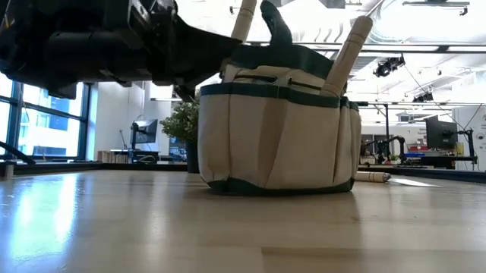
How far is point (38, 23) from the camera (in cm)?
26.7
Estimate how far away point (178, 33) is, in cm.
24.8
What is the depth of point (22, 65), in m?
0.275
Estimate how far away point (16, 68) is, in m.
0.275
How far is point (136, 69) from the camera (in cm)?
25.7
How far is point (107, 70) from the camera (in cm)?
25.3
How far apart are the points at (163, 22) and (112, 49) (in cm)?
6.3
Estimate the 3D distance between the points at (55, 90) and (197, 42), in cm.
16.3
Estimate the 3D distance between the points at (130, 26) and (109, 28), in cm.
1.5
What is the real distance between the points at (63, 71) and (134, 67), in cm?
8.0
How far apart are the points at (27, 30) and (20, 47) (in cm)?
2.0
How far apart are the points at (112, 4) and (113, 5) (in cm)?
0.1
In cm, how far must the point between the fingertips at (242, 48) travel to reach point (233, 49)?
1.6
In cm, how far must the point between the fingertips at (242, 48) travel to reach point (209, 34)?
3.7
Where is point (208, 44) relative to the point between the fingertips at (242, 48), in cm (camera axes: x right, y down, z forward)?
-3.4, 0.2, -1.6
